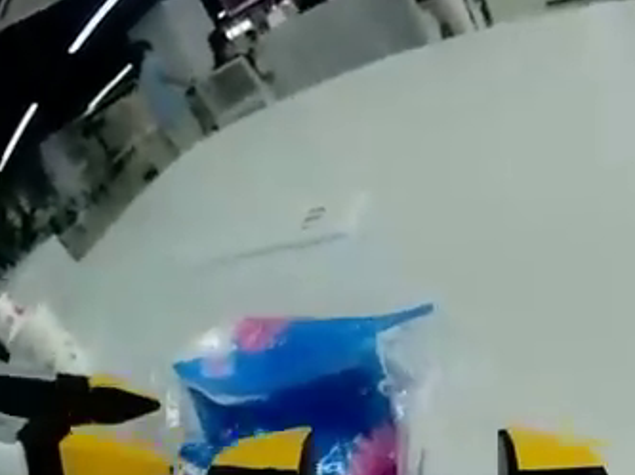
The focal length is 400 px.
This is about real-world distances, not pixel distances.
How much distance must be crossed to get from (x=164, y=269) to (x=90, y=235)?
5213 millimetres

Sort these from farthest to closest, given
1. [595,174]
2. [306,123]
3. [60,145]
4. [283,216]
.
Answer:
[60,145], [306,123], [283,216], [595,174]

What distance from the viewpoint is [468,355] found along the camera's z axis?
0.531 feet

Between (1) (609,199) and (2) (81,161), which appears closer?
(1) (609,199)

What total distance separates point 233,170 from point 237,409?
0.48 m

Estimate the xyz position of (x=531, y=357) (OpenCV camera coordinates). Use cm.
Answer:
(8.6, 5.0, 14.3)

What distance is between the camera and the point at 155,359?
29.9cm

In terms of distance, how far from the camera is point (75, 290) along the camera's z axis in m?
0.62

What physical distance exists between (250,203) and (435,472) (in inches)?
14.31

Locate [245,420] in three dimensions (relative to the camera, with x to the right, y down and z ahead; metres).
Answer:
(-0.038, 0.087, 0.180)

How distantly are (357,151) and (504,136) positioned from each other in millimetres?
160

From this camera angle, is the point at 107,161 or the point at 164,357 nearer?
the point at 164,357

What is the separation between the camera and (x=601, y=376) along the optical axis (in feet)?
0.39

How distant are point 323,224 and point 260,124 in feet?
1.80

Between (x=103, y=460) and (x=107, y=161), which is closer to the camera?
(x=103, y=460)

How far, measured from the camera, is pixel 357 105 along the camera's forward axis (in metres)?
0.56

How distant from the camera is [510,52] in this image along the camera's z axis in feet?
1.53

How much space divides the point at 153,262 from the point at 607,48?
60.7 cm

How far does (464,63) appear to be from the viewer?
0.51 m

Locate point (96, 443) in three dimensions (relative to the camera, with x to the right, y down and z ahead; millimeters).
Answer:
(-98, 82, 135)

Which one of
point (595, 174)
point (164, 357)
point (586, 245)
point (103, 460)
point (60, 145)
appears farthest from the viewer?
point (60, 145)

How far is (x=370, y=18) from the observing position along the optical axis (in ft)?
3.05

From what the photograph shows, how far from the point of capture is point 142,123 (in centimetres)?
485.7
